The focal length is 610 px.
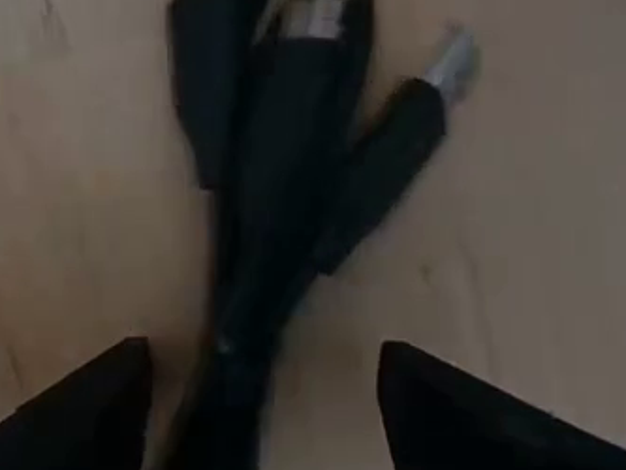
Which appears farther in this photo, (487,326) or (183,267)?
(487,326)

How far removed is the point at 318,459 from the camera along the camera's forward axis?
0.12m

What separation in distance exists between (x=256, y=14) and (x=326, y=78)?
17 mm

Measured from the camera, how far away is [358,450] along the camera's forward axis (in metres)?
0.12

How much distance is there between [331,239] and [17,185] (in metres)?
0.06

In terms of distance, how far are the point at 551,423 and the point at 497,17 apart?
8.6cm

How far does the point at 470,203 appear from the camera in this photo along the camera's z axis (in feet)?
0.42

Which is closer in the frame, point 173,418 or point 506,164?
point 173,418

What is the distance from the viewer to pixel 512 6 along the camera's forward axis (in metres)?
0.13

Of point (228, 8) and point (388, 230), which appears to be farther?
point (388, 230)

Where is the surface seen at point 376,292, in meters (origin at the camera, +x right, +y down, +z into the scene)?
(0.012, 0.011, 0.123)

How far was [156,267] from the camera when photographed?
0.11 meters

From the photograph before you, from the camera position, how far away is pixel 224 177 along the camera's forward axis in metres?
0.10

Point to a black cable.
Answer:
(275, 207)

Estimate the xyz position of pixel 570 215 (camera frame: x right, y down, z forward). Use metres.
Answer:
(0.053, -0.004, 0.138)

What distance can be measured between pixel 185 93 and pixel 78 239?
0.106ft

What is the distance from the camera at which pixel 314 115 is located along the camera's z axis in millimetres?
104

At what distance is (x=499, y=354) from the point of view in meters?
0.13
